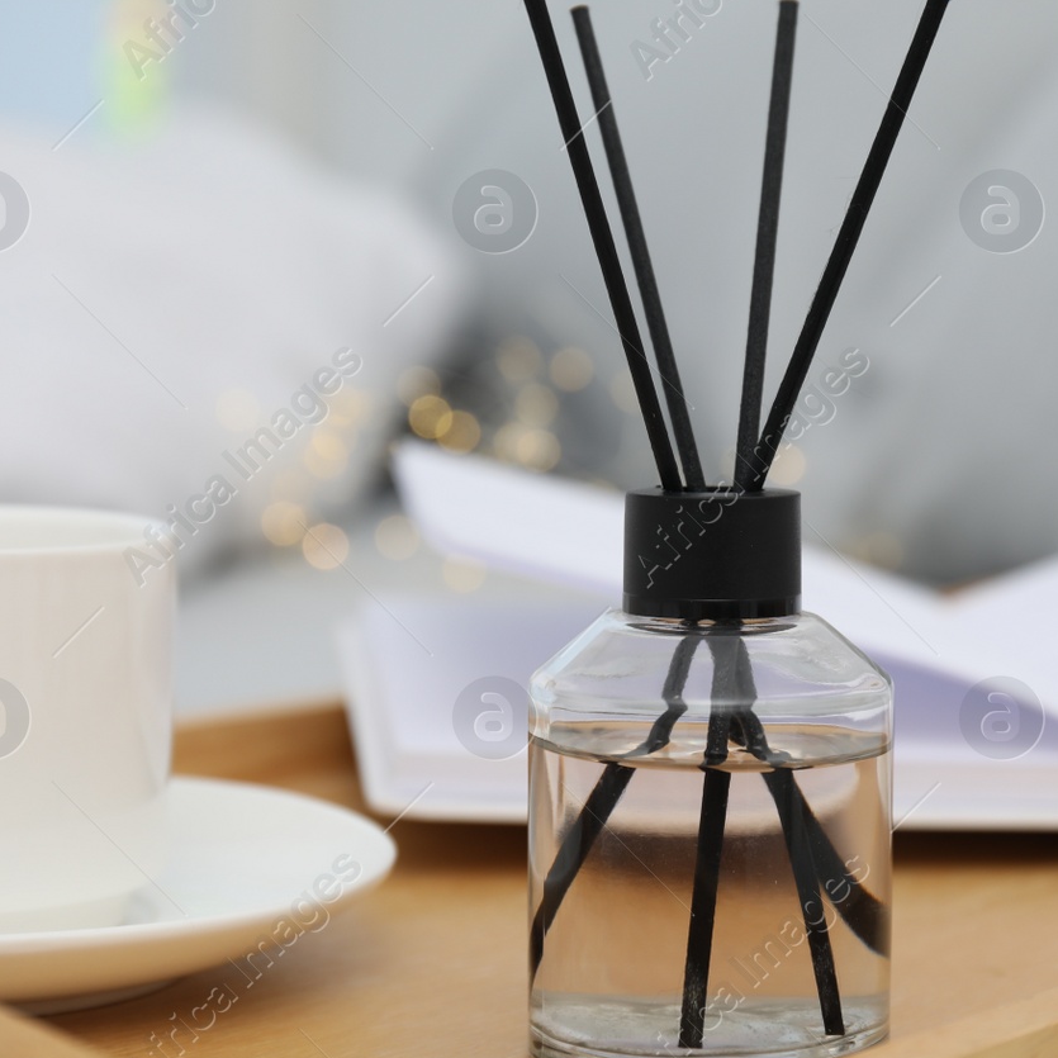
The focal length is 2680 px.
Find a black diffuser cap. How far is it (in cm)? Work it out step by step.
Pixel: (711, 554)
Edge pixels: (624, 554), (796, 553)
Size in pixels = √((796 - 624)² + (554 - 553)²) = 172 px
True size ≈ 3.4 cm
Distance from the camera = focal length · true size / size in pixels = 2680 · 3.4 / 172 = 53.0 cm
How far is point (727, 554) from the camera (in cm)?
52.3
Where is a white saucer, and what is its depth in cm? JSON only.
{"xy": [181, 909], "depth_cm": 58.0}
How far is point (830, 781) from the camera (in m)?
0.528
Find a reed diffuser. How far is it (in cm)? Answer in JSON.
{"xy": [711, 711], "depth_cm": 52.0}
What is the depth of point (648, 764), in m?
0.522
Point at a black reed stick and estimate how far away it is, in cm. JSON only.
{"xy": [597, 228], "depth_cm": 53.2}
